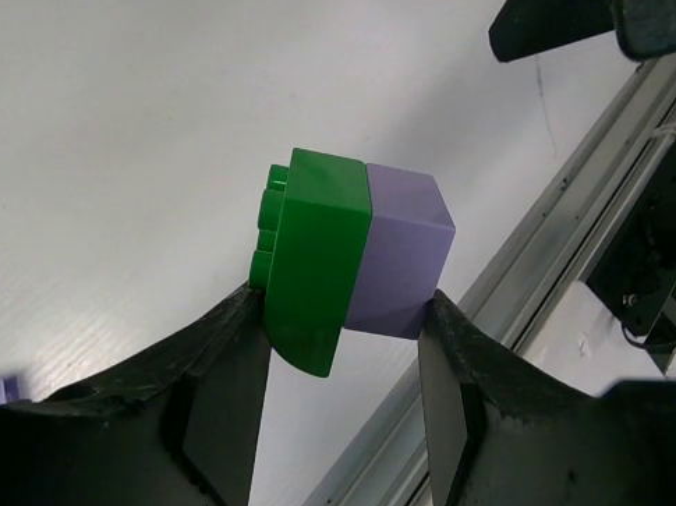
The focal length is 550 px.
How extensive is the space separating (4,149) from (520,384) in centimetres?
35.0

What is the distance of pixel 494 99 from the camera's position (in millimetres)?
456

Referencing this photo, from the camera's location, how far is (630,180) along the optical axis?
49.5 cm

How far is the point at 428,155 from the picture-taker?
426 millimetres

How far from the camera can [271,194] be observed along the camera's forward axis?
0.132 metres

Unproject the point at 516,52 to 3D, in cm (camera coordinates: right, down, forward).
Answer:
(5.9, -6.6, 17.4)

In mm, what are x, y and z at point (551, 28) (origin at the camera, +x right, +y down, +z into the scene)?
(69, -73, 171)

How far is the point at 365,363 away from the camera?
38.4cm

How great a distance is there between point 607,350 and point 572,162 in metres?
0.166

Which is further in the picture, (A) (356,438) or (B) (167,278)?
(A) (356,438)

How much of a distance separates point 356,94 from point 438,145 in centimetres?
7.7

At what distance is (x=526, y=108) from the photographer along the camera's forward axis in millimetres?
465

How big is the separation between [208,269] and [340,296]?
0.248m

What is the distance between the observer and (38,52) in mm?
349

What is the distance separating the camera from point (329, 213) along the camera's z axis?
0.390 feet

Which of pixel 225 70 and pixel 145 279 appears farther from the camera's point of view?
pixel 225 70

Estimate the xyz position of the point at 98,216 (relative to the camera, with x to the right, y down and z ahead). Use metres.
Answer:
(-0.148, -0.023, 0.345)

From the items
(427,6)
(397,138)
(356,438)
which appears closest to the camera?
(356,438)

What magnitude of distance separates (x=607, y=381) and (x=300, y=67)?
13.82 inches

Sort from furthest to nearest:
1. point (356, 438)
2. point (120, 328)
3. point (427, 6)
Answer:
point (427, 6)
point (356, 438)
point (120, 328)

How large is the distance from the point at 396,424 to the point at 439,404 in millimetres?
297

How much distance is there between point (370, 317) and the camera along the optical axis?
130mm

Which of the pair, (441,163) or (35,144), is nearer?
(35,144)
